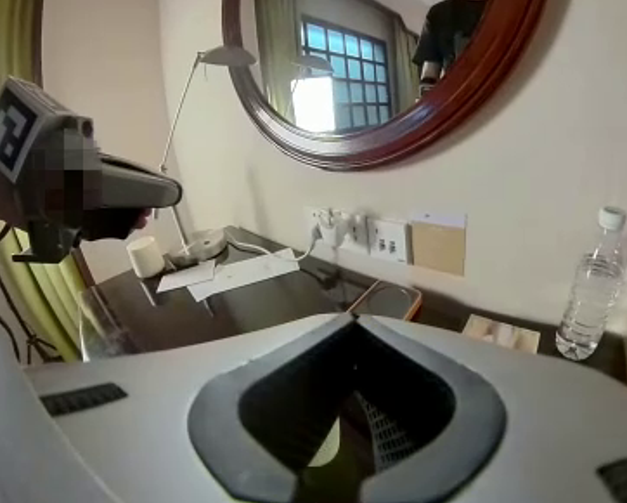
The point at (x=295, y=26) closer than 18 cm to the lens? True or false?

false

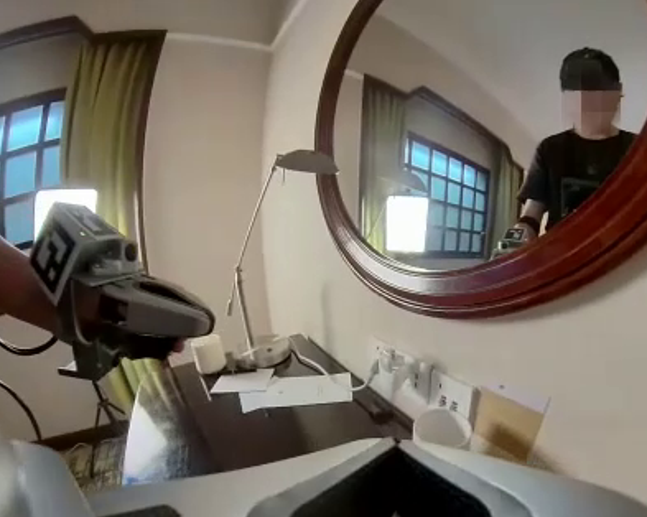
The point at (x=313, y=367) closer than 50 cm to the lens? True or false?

false

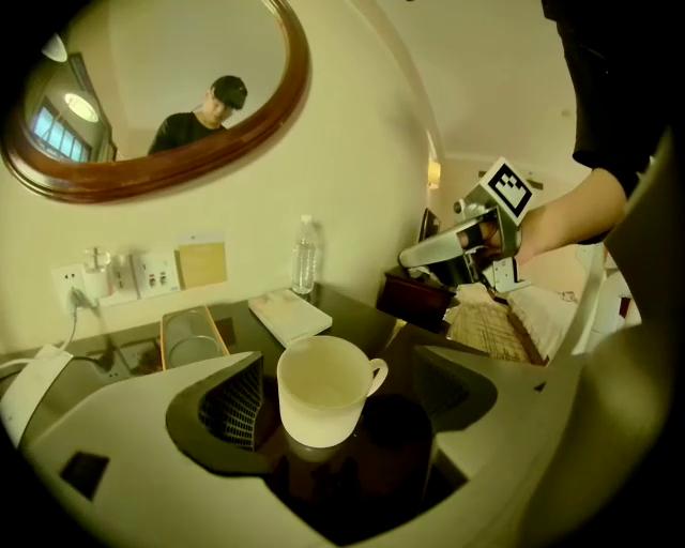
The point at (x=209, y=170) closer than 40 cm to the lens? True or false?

true

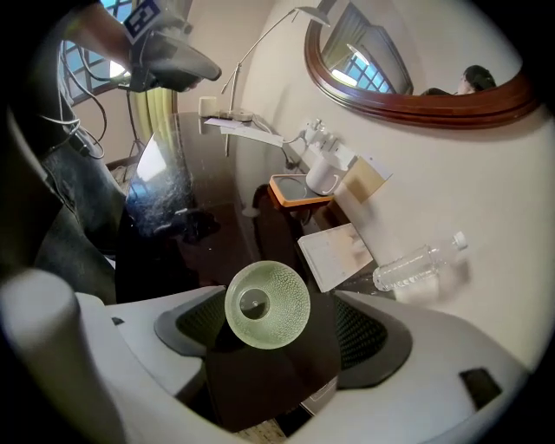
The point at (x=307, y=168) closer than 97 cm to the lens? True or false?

true

